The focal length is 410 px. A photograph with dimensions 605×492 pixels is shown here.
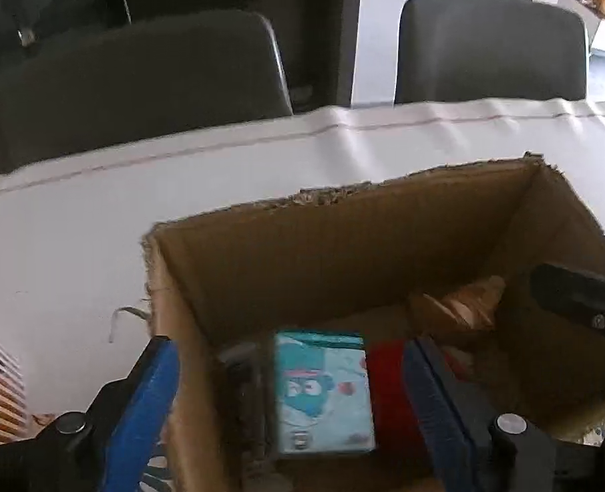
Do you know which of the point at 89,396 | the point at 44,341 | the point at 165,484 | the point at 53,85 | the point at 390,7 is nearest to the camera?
the point at 165,484

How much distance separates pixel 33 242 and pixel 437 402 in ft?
1.364

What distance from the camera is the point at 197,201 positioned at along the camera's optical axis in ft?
1.290

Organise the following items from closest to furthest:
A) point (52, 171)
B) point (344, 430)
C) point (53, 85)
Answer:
point (344, 430) → point (53, 85) → point (52, 171)

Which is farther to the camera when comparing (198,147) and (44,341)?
(198,147)

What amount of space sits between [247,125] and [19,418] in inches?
14.94

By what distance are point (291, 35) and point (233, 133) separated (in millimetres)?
1209

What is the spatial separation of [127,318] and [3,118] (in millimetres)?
306

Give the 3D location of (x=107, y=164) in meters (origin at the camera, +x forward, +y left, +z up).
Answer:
(0.422, 0.221, 0.092)

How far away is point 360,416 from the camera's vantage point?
0.200 m

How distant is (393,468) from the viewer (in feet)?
0.809

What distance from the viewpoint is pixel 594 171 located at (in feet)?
1.408

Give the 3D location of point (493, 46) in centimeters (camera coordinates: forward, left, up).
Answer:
(49.7, -27.8, 28.5)

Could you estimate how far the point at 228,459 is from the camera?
0.222 meters

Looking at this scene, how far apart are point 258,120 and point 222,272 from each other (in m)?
0.287

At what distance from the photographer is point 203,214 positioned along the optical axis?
18.9cm

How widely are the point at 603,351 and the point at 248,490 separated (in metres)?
0.240

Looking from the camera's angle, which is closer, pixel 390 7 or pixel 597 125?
pixel 597 125

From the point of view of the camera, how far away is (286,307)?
0.273 meters

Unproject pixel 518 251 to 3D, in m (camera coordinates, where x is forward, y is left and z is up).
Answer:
(0.264, -0.154, -0.005)

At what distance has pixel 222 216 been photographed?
0.625 feet

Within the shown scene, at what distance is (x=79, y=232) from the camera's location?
370 millimetres

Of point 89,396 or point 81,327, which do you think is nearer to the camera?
point 89,396
